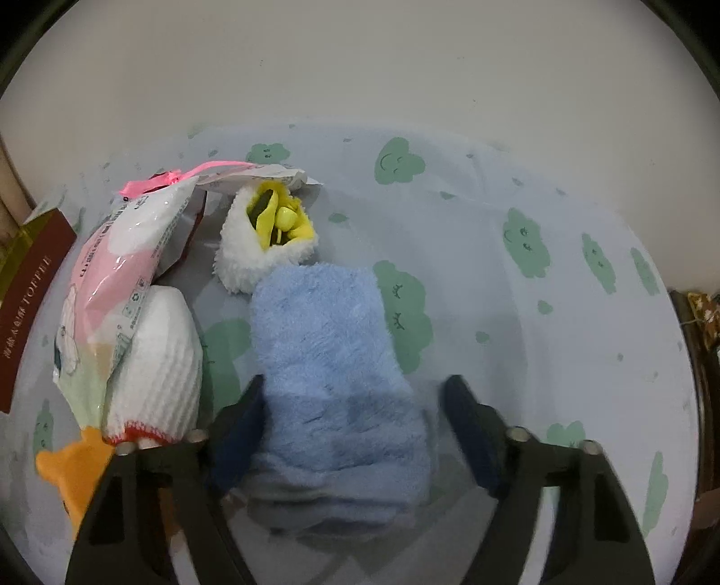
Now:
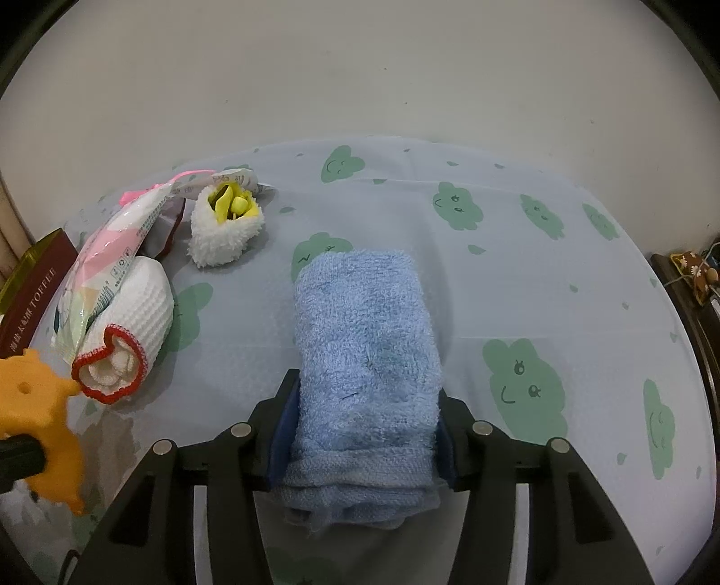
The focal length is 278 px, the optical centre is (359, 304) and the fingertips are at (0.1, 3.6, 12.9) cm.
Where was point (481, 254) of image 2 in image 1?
[549, 314]
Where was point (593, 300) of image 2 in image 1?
[632, 372]
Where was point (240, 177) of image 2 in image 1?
[288, 178]
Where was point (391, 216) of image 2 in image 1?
[463, 250]
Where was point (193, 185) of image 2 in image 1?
[222, 180]
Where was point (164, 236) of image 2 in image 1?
[180, 241]
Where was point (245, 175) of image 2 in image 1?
[295, 176]
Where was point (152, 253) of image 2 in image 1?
[166, 264]
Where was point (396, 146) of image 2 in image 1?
[458, 148]
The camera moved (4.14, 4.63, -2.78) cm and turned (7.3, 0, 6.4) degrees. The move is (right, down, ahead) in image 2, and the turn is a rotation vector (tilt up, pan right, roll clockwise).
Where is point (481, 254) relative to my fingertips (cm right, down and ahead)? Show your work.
Same point in image 1: (549, 314)
Lens distortion: significant, but it mostly cancels in the depth
With the camera's turn undone = (549, 314) rotated by (-7.3, 0, -6.4) degrees = (552, 328)
Disparity in y = 328 - 254 = 74 px
Pixels from centre = 328 - 304 = 24 px
Depth = (focal length · move down - pixels from centre · move ahead) / disparity = (278 · 4.63 - 24 · (-2.78)) / 74 = (1287.14 - (-66.72)) / 74 = 1353.86 / 74 = 18.3 cm
Right of the camera ≈ 8.7 cm
Down from the camera ≈ -3.6 cm
Offset = (right, down, depth) - fingertips = (8.7, -3.6, 18.3) - (0.1, 3.6, 12.9) = (8.6, -7.2, 5.4) cm
Between the fingers? no
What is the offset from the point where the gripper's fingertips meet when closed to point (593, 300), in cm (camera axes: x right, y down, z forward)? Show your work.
Same point in image 1: (632, 372)
Lens distortion: too large to triangulate
Depth ≈ 14.8 cm
Right of the camera ≈ 17.0 cm
Down from the camera ≈ -0.3 cm
Offset = (right, down, depth) - fingertips = (17.0, -0.3, 14.8) - (0.1, 3.6, 12.9) = (16.9, -3.9, 1.9) cm
Between the fingers? no
